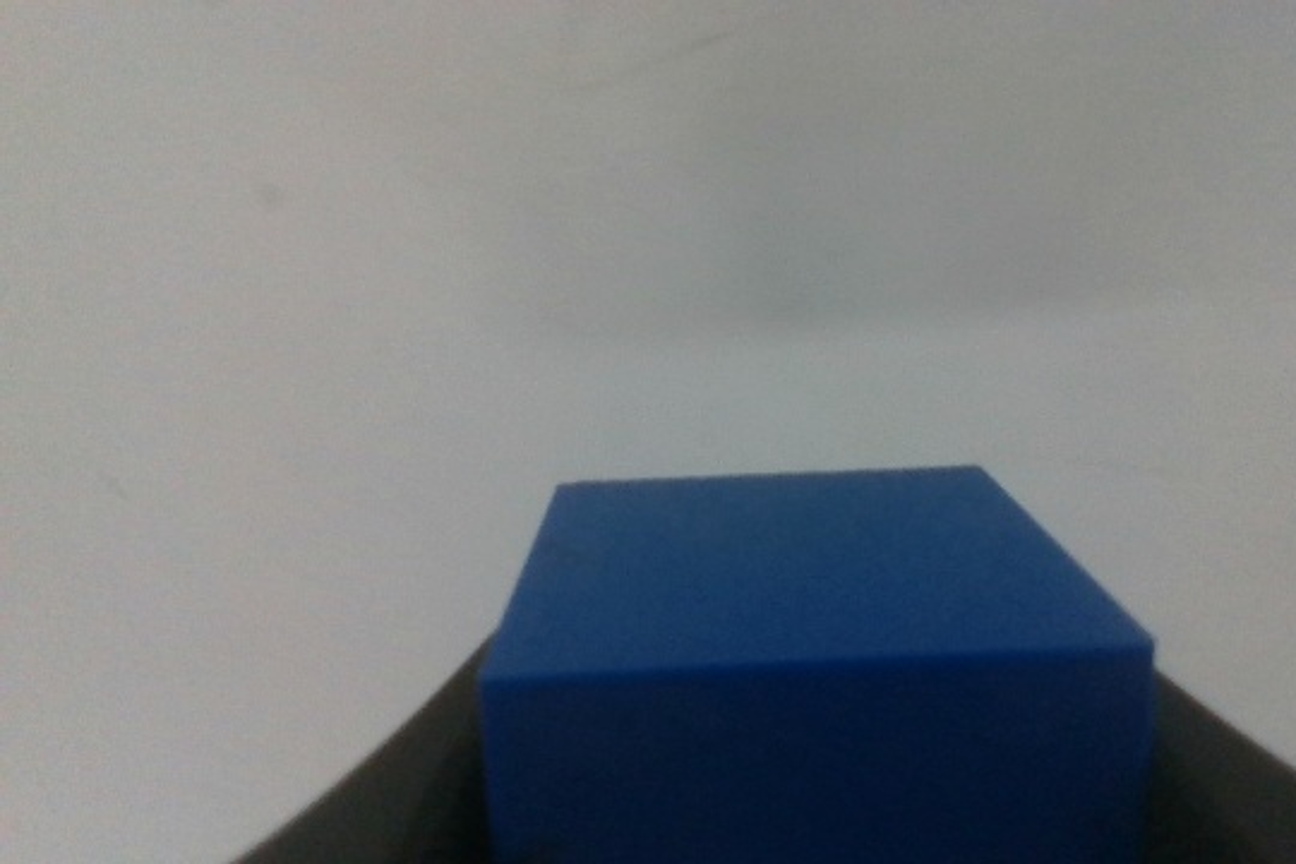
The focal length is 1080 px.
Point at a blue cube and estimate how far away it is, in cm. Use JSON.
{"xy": [819, 670], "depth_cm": 9.4}
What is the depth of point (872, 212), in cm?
20.8
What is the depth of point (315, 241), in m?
0.196
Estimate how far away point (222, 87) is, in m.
0.191
